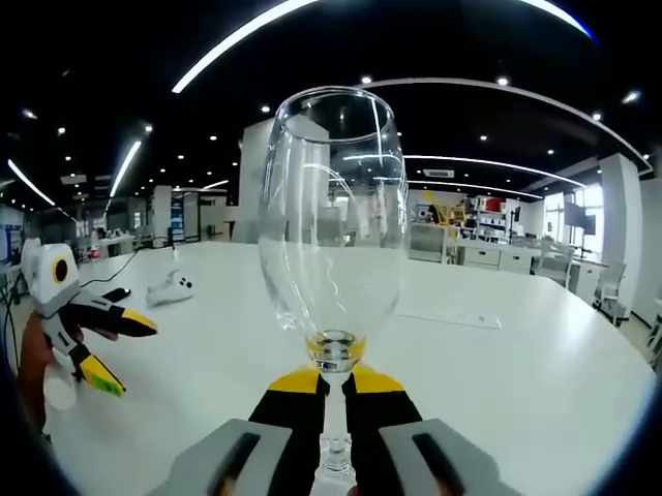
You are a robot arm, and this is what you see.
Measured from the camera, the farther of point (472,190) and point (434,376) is point (472,190).
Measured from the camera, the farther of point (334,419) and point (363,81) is point (363,81).
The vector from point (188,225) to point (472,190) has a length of 7.89 m.
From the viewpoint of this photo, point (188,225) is 5.33 m away.
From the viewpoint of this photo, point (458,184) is 4.72 m away.
